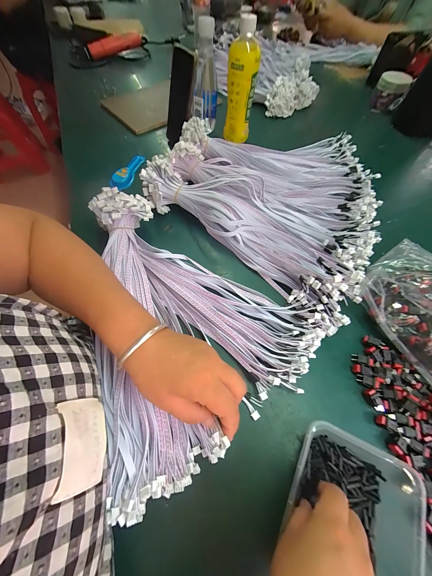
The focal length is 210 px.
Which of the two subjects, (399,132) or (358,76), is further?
(358,76)

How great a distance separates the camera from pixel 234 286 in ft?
1.147

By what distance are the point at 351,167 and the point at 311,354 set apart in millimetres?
427

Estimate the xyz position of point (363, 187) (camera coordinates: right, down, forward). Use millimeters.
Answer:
(281, -193, 409)

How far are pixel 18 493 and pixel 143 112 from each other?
33.47 inches

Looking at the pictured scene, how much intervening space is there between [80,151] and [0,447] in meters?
1.165

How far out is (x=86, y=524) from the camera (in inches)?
5.51

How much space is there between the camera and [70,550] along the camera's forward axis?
128 mm

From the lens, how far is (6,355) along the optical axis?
0.146m

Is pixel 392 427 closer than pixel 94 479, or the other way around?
pixel 94 479

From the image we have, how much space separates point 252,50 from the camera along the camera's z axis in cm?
40.8

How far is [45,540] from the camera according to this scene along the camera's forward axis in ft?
0.401

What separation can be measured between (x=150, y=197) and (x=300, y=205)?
296mm

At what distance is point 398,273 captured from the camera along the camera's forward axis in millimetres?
335

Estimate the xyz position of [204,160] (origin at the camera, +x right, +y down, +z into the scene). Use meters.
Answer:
(-0.025, -0.269, 0.449)

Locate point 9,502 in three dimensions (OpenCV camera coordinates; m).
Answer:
(-0.108, 0.113, 0.112)

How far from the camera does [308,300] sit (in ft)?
1.066

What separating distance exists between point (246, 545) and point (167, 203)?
49.6 cm

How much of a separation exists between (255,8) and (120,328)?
149.4 centimetres

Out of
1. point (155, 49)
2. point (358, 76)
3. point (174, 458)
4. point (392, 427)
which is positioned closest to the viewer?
point (174, 458)

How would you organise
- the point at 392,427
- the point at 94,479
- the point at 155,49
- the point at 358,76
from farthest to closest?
1. the point at 155,49
2. the point at 358,76
3. the point at 392,427
4. the point at 94,479

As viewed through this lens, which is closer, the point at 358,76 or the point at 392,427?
the point at 392,427

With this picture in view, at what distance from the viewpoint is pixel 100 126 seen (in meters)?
0.730
